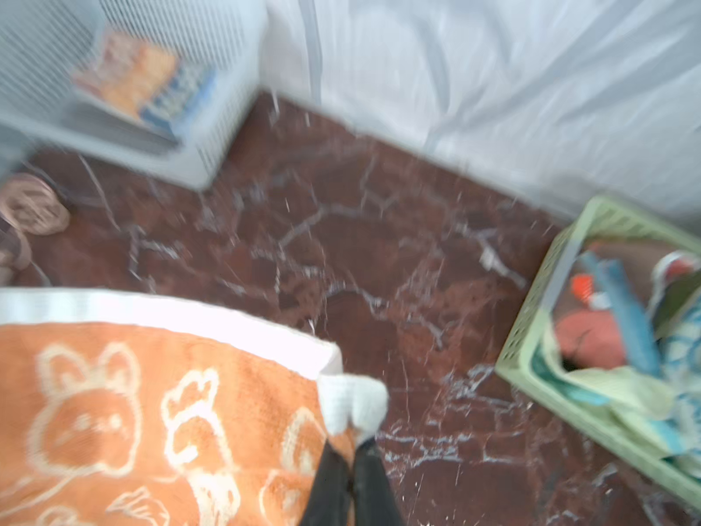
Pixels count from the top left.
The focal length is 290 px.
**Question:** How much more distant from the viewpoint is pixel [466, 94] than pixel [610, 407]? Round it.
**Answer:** about 11 centimetres

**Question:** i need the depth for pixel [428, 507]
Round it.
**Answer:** about 31 centimetres

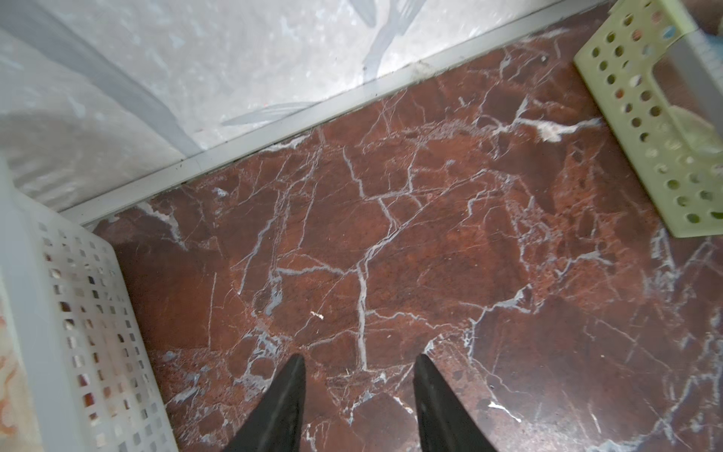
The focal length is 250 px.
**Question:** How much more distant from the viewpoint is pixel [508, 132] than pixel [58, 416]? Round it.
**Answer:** about 14 centimetres

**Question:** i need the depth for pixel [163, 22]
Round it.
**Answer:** about 16 centimetres

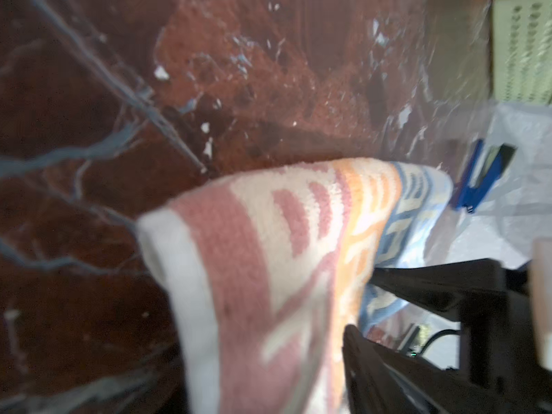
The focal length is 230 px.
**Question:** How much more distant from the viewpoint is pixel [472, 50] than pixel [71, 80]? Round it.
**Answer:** about 19 centimetres

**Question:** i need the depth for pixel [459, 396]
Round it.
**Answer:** about 11 centimetres

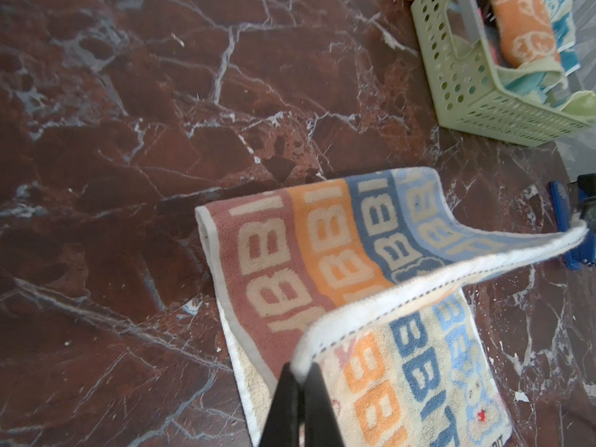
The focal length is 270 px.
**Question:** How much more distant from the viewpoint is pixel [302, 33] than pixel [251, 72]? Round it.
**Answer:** about 4 centimetres

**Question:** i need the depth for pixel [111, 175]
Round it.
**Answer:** about 18 centimetres

